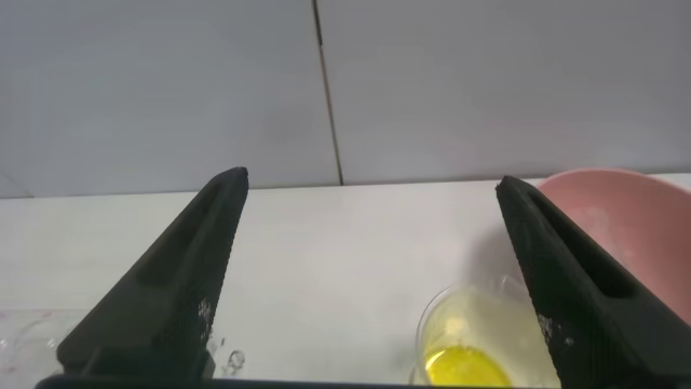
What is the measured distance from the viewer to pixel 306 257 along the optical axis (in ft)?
1.132

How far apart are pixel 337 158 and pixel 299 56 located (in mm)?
119

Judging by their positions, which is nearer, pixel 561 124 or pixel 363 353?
pixel 363 353

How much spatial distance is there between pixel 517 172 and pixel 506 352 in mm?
194

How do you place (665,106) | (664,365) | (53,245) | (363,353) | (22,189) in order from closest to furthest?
(664,365)
(363,353)
(665,106)
(53,245)
(22,189)

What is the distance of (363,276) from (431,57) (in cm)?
19.8

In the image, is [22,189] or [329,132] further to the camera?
[22,189]

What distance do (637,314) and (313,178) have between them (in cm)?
34.4

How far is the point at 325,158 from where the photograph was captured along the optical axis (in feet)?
1.230

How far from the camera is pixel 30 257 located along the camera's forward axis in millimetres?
381

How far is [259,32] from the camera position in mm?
274

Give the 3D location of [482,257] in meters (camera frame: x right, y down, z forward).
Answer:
(0.129, 0.055, 0.325)

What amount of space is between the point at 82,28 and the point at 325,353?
0.324m

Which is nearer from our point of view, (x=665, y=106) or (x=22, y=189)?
(x=665, y=106)

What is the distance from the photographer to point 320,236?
36.1 centimetres

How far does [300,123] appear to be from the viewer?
1.117ft

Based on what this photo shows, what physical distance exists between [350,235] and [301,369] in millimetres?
133

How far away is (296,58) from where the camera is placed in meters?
0.289

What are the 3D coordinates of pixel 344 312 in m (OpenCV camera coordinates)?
(0.002, 0.099, 0.304)

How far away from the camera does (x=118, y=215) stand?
410mm

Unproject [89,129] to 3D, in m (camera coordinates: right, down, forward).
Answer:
(-0.259, -0.071, 0.355)

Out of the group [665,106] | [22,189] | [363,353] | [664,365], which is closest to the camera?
[664,365]

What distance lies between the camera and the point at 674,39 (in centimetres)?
26.7
